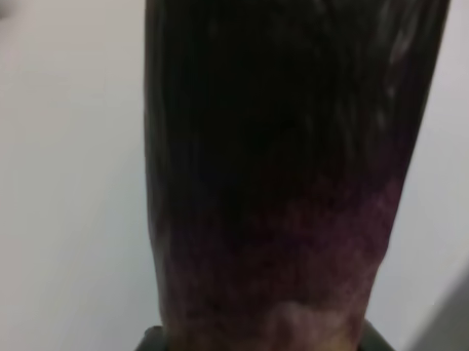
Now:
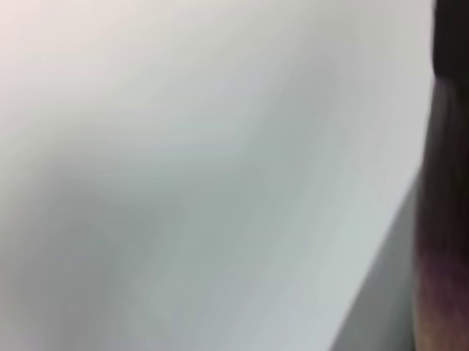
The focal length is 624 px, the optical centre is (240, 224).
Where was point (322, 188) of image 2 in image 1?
[438, 163]
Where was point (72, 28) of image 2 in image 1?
out of view
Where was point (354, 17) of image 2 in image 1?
out of view
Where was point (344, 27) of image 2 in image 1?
out of view
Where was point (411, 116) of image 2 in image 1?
out of view
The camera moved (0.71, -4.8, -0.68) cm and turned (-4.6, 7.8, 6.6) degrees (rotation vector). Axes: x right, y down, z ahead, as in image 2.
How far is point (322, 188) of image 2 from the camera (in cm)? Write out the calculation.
Match in image 1: (438, 163)
Lens distortion: small
With the camera's turn undone = (438, 163) rotated by (4.6, -7.8, -6.6) degrees = (339, 98)
Disparity in y = 98 − 188 = -90 px
Pixels from centre = 98 − 224 = -126 px
Depth = (focal length × move down − pixels from centre × move ahead) / disparity = (624 × (-4.8) − (-126) × (-0.68)) / (-90) = (-2995.2 − 85.68) / (-90) = -3080.88 / (-90) = 34.2 cm
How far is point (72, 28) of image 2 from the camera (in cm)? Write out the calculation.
Match in image 1: out of view, so can't triangulate
Depth by eye ≈ 27.0 cm
